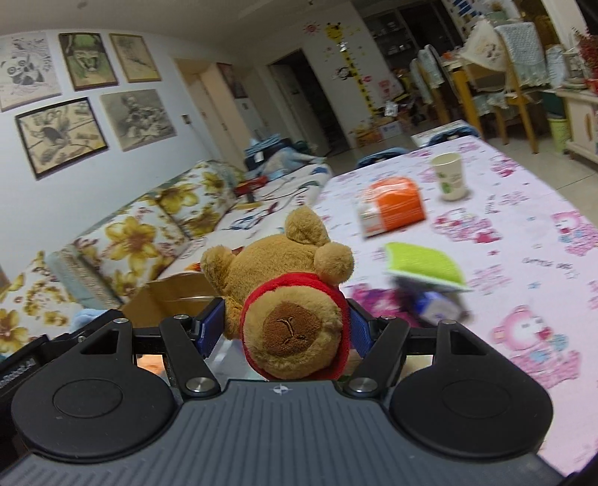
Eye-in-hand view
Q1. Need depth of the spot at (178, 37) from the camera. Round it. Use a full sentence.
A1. The camera sees the spot at (178, 37) at a depth of 212 centimetres.

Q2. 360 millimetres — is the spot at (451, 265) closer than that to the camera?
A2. Yes.

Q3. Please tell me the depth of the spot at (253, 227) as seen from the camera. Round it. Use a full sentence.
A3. The spot at (253, 227) sits 119 centimetres from the camera.

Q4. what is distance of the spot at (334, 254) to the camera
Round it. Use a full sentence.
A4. The spot at (334, 254) is at a depth of 11 centimetres.

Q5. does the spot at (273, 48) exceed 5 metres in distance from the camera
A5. No.

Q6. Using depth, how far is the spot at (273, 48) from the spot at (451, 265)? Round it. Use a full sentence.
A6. Going straight from the spot at (273, 48) to the spot at (451, 265) covers 427 centimetres.

